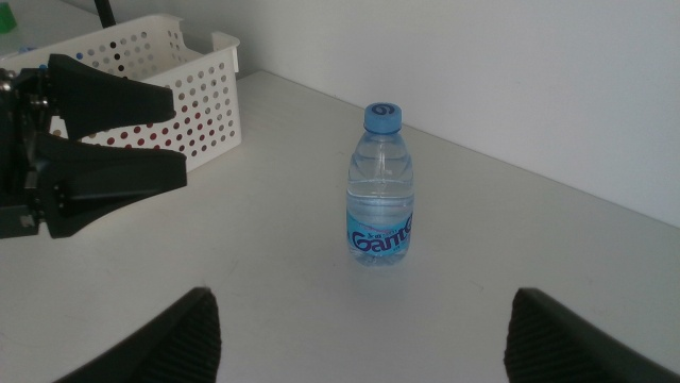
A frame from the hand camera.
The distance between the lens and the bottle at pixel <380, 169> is 16.7 inches.
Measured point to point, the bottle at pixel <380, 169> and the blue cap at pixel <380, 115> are 1.9 inches apart.
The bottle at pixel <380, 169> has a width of 2.3 inches.
